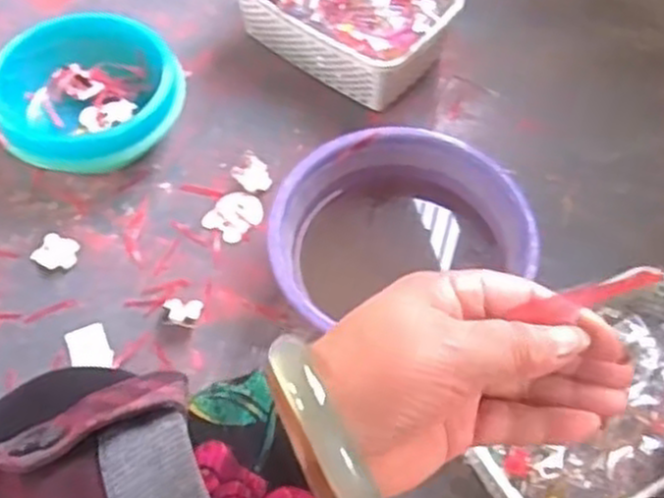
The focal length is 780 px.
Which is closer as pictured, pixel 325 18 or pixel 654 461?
pixel 654 461

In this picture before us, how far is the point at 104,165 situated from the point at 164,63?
0.15 m

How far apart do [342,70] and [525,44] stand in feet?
0.96

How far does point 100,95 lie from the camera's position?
40.67 inches

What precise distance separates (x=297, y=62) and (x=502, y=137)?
1.009ft

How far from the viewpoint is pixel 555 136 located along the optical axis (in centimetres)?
107.7

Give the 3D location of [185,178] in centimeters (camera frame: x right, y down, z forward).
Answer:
(-19.3, -9.3, 102.3)

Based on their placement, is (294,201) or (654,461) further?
(294,201)

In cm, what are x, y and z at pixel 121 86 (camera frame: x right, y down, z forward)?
(-28.3, -21.8, 104.5)

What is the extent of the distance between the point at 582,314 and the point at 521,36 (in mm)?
943

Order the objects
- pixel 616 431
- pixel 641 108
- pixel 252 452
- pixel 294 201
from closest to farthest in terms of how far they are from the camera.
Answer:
1. pixel 252 452
2. pixel 616 431
3. pixel 294 201
4. pixel 641 108

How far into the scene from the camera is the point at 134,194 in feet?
3.28

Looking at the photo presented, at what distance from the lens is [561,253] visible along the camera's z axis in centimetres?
97.9

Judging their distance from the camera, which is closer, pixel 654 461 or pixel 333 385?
pixel 333 385

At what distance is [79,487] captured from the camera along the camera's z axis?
0.832 ft

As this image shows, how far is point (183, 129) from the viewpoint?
3.505ft

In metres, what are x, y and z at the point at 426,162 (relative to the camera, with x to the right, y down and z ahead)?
(0.112, -0.102, 0.911)

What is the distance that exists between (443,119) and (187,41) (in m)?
0.40

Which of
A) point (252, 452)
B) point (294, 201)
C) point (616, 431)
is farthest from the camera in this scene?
point (294, 201)

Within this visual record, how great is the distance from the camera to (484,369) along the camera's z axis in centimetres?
26.9

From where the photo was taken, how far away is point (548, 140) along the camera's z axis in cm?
107.2

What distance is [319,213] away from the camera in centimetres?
93.0

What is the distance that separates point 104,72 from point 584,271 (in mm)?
683
